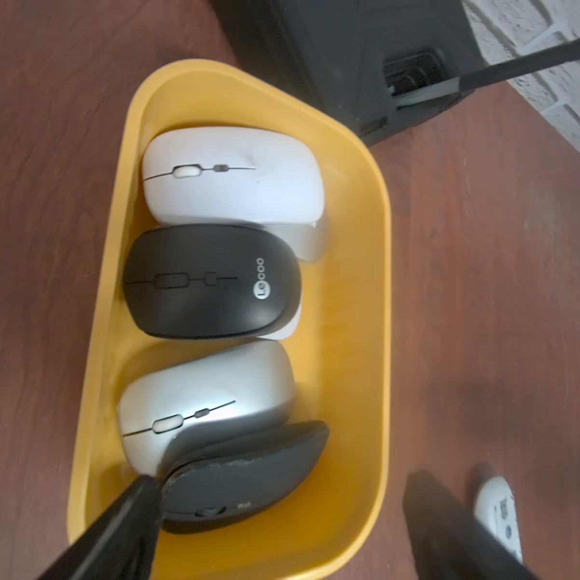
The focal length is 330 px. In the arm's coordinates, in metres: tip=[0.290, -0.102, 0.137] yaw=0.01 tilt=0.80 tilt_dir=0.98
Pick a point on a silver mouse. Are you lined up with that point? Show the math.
Silver mouse: at (210, 386)
Going straight down, the gripper lands at: (196, 422)
Offset right in the image ≈ 0.007 m
Offset up in the image ≈ 0.018 m
Image right, in the arm's axes = (cos(yaw), sin(yaw)) = (cos(0.01), sin(0.01)) = (1.000, 0.010)
Image up, in the arm's axes = (-sin(yaw), cos(yaw)) = (-0.010, 1.000)
Move = offset right · image right + offset up · image up = 0.007 · (1.000, 0.010) + 0.018 · (-0.010, 1.000) = (0.007, 0.018) m
Target = tip + move = (0.290, -0.102) + (0.007, 0.018) = (0.297, -0.084) m
Length of the move = √(0.007² + 0.018²) = 0.019 m
Lined up (within 0.02 m)? 0.019 < 0.02, so yes
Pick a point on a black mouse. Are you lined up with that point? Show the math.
Black mouse: at (210, 281)
Going straight down, the gripper lands at: (196, 422)
Offset right in the image ≈ -0.003 m
Offset up in the image ≈ 0.069 m
Image right, in the arm's axes = (cos(yaw), sin(yaw)) = (cos(0.01), sin(0.01)) = (1.000, 0.010)
Image up, in the arm's axes = (-sin(yaw), cos(yaw)) = (-0.010, 1.000)
Move = offset right · image right + offset up · image up = -0.003 · (1.000, 0.010) + 0.069 · (-0.010, 1.000) = (-0.004, 0.069) m
Target = tip + move = (0.290, -0.102) + (-0.004, 0.069) = (0.286, -0.033) m
Length of the move = √((-0.004)² + 0.069²) = 0.069 m
Lined up (within 0.02 m)? 0.069 ≥ 0.02, so no
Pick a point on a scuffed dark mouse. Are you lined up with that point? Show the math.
Scuffed dark mouse: at (261, 497)
Going straight down, the gripper lands at: (196, 422)
Offset right in the image ≈ 0.034 m
Offset up in the image ≈ -0.038 m
Image right, in the arm's axes = (cos(yaw), sin(yaw)) = (cos(0.01), sin(0.01)) = (1.000, 0.010)
Image up, in the arm's axes = (-sin(yaw), cos(yaw)) = (-0.010, 1.000)
Move = offset right · image right + offset up · image up = 0.034 · (1.000, 0.010) + (-0.038) · (-0.010, 1.000) = (0.034, -0.038) m
Target = tip + move = (0.290, -0.102) + (0.034, -0.038) = (0.324, -0.140) m
Length of the move = √(0.034² + (-0.038)²) = 0.051 m
Lined up (within 0.02 m)? 0.051 ≥ 0.02, so no
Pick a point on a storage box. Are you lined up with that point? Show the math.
Storage box: at (357, 326)
Going straight down, the gripper lands at: (196, 422)
Offset right in the image ≈ 0.105 m
Offset up in the image ≈ 0.052 m
Image right, in the arm's axes = (cos(yaw), sin(yaw)) = (cos(0.01), sin(0.01)) = (1.000, 0.010)
Image up, in the arm's axes = (-sin(yaw), cos(yaw)) = (-0.010, 1.000)
Move = offset right · image right + offset up · image up = 0.105 · (1.000, 0.010) + 0.052 · (-0.010, 1.000) = (0.104, 0.053) m
Target = tip + move = (0.290, -0.102) + (0.104, 0.053) = (0.394, -0.049) m
Length of the move = √(0.104² + 0.053²) = 0.117 m
Lined up (within 0.02 m)? 0.117 ≥ 0.02, so no
